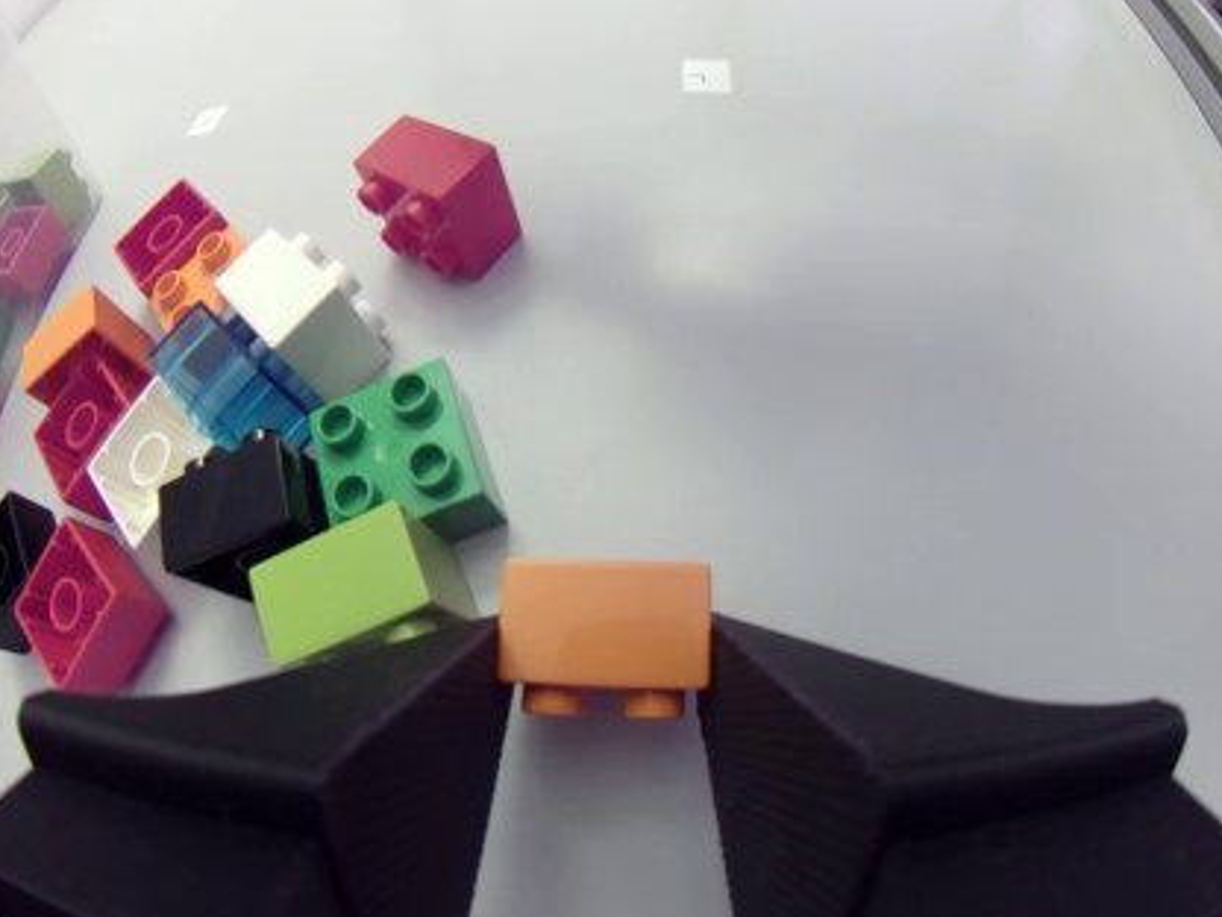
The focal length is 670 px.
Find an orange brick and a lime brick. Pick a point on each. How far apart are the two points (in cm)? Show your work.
Orange brick: at (609, 630), depth ≈ 10.1 cm
Lime brick: at (359, 583), depth ≈ 10.3 cm
Difference across the image ≈ 4.1 cm
Depth difference = 10.3 − 10.1 = 0.2 cm
Distance = √(difference across the image² + depth difference²) = √(4.1² + 0.2²) = 4.1 cm
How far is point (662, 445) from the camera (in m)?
0.140
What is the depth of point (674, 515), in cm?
13.4
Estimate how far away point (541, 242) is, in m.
0.164
